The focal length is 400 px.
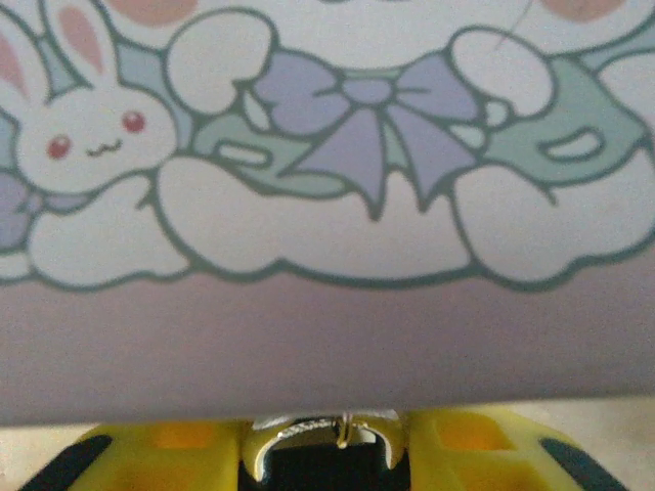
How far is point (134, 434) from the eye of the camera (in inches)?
3.80

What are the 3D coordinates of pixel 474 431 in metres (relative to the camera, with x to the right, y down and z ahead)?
(0.039, 0.046, 0.101)

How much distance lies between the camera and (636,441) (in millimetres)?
97

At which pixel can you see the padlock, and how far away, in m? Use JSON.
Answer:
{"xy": [297, 438], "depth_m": 0.105}

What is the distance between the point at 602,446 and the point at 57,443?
131 mm

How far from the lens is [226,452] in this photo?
100mm

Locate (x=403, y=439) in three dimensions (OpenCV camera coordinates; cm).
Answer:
(2.2, 5.0, 10.6)

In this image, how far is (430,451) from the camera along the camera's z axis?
0.311 feet

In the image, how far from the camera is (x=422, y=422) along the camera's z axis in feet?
0.340

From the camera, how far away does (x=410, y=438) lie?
0.343 feet

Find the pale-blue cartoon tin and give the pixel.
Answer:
(338, 338)

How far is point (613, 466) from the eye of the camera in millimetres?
95

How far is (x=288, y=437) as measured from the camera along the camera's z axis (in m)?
0.105
